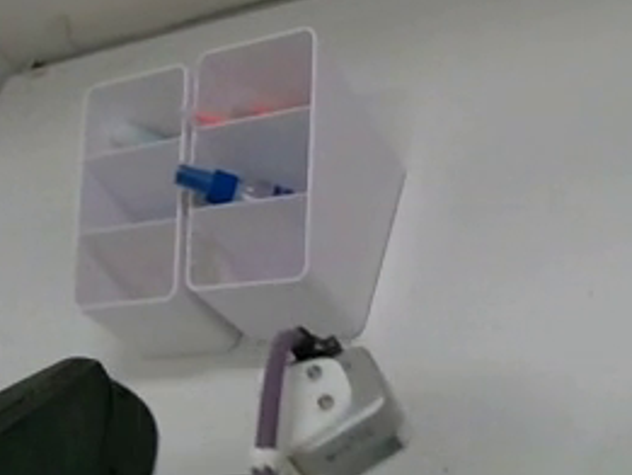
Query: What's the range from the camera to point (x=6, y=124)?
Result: Approximately 105.3 centimeters
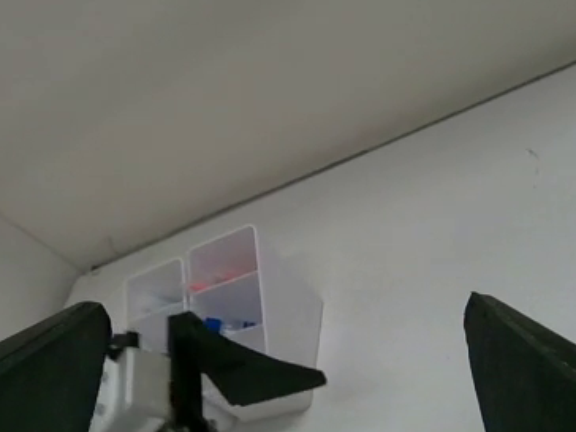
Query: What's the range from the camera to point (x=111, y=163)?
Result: Approximately 97.6 centimeters
